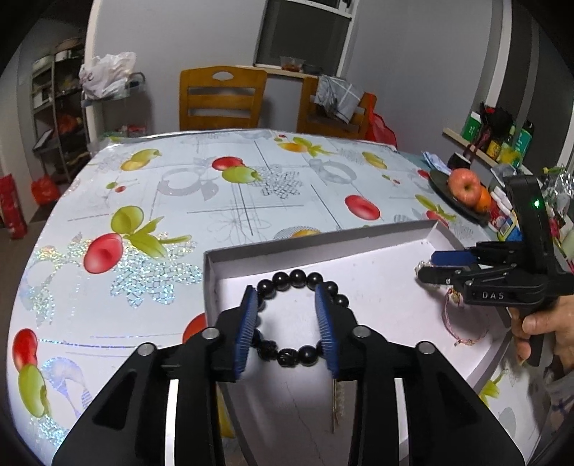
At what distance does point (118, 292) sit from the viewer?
0.477ft

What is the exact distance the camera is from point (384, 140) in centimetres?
102.9

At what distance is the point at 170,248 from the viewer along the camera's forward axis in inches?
7.57

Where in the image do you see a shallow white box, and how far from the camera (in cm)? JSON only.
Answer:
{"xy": [358, 238], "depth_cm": 21.0}

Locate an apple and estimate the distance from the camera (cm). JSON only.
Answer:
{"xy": [464, 184], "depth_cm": 35.0}

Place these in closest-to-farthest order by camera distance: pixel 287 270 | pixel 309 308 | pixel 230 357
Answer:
pixel 230 357, pixel 309 308, pixel 287 270

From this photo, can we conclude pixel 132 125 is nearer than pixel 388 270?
No

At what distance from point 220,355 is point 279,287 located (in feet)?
0.353

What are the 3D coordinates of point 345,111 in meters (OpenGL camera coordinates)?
(0.302, 0.654, -0.988)

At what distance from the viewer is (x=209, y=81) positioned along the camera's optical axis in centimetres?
79.9

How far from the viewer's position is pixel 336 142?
0.497m

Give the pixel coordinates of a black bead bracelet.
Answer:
[299,277]

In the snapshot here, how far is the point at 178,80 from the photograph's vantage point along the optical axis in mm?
803

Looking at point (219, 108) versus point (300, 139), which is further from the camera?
point (219, 108)

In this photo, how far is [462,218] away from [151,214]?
1.844 feet

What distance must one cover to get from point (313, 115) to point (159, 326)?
116.5 cm

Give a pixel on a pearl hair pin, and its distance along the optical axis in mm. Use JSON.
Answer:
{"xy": [337, 401], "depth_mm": 116}

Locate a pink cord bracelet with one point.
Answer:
(462, 329)

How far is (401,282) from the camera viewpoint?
8.21 inches

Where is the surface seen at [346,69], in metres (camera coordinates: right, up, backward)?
(0.355, 1.008, -1.011)

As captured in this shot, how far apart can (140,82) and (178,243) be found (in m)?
1.023

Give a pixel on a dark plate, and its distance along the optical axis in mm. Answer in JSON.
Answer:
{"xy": [452, 200], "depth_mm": 381}

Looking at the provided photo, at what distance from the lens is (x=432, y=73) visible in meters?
0.762
